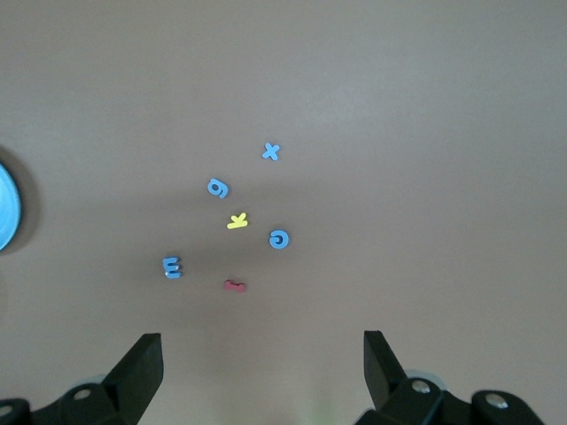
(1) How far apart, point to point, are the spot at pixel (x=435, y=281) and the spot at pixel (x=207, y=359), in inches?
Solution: approx. 17 in
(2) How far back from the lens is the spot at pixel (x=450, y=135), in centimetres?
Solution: approx. 54 cm
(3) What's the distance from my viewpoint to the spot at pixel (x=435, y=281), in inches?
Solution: approx. 23 in
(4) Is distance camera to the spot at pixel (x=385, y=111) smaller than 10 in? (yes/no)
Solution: no
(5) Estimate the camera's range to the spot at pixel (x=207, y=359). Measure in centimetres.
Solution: approx. 62 cm
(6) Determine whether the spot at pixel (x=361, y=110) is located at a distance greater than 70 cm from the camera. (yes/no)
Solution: no
